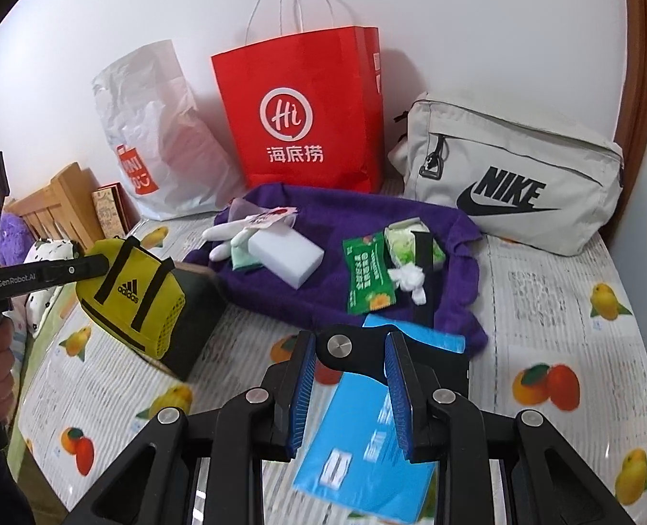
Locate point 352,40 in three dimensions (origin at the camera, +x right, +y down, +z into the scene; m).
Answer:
(0.029, -0.274, 0.287)

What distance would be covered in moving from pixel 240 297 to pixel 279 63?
310 millimetres

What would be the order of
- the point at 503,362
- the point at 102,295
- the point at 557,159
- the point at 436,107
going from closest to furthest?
the point at 102,295 < the point at 503,362 < the point at 557,159 < the point at 436,107

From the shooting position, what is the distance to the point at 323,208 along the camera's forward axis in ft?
1.484

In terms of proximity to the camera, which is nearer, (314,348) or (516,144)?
(314,348)

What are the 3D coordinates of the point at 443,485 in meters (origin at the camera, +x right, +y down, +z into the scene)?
(0.024, 0.048, 0.045)

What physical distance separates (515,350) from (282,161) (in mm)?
416

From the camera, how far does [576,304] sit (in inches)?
10.32

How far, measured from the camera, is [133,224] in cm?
82.8

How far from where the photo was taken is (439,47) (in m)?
0.355

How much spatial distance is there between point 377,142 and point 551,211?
0.280m

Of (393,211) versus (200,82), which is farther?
(200,82)

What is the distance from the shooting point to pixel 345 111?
35.7 cm

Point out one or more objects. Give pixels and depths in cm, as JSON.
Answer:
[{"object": "blue tissue pack", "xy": [368, 442], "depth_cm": 16.9}, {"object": "grey Nike bag", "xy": [512, 178], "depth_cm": 30.9}, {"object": "white sponge block", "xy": [287, 250], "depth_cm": 34.5}, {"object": "purple towel", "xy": [335, 284], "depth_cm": 34.7}, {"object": "white glove", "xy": [229, 236], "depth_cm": 38.3}, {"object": "red paper bag", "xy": [306, 116], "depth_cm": 37.8}]

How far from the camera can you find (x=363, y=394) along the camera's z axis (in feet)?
0.644

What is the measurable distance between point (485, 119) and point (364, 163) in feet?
0.603

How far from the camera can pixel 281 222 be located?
1.200 ft

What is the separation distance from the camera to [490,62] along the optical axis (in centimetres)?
34.2
